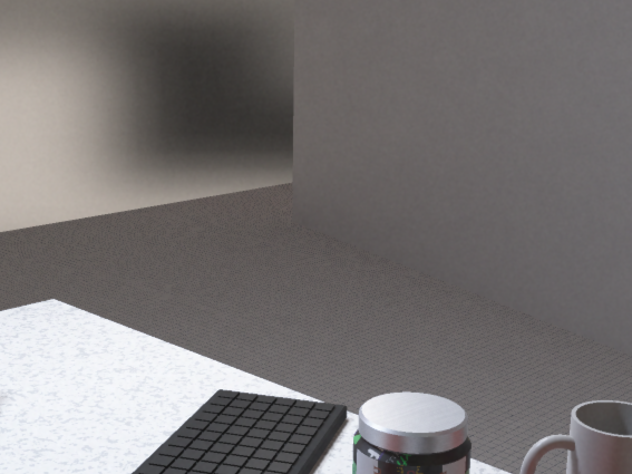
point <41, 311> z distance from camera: 128.1 cm
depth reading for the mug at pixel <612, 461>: 71.8 cm
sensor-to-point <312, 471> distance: 86.8 cm
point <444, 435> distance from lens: 63.8 cm
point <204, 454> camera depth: 86.1 cm
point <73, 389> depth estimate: 103.4 cm
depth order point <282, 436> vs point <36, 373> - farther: point <36, 373>
